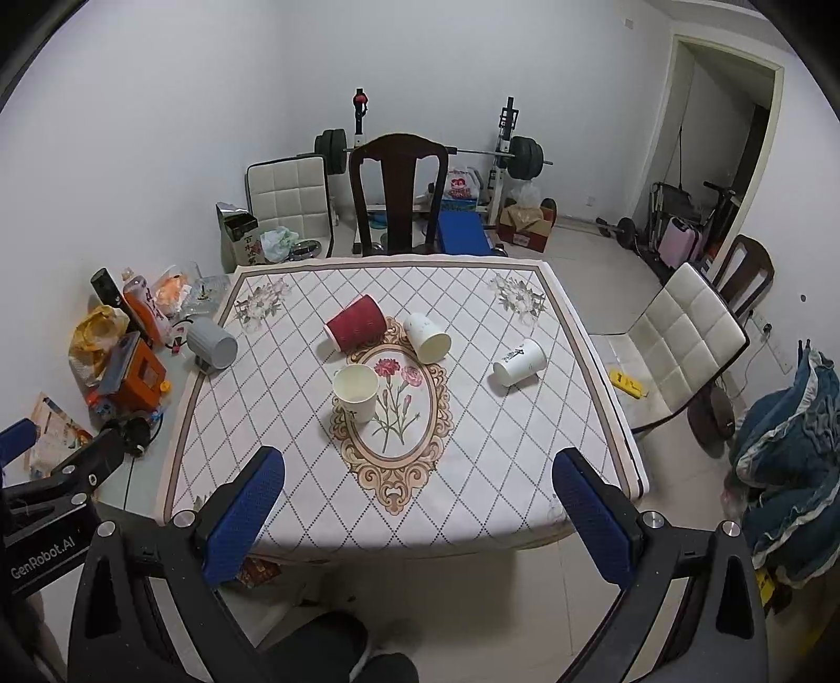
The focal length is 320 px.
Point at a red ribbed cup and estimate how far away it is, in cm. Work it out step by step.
Position in the image: (357, 329)
Opposite edges: (333, 343), (380, 310)
Apparent size = √((380 - 333)² + (343 - 310)²) = 57 px
True size ≈ 11.0 cm
Depth = focal length × true size / apparent size = 320 × 11.0 / 57 = 61.8 cm
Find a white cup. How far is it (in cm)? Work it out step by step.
Position in the image: (428, 338)
Opposite edges: (416, 313), (440, 360)
Apparent size = √((440 - 416)² + (360 - 313)²) = 53 px
True size ≈ 10.4 cm
Depth = focal length × true size / apparent size = 320 × 10.4 / 53 = 62.8 cm
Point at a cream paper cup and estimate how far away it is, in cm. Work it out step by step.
Position in the image: (356, 393)
Opposite edges: (351, 413), (358, 363)
Apparent size = √((358 - 351)² + (413 - 363)²) = 50 px
True size ≈ 8.0 cm
Depth = focal length × true size / apparent size = 320 × 8.0 / 50 = 51.2 cm
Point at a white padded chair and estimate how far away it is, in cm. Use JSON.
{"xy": [678, 342], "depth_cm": 87.2}
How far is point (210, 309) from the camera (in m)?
0.712
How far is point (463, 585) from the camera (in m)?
0.897
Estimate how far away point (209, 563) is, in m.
0.060
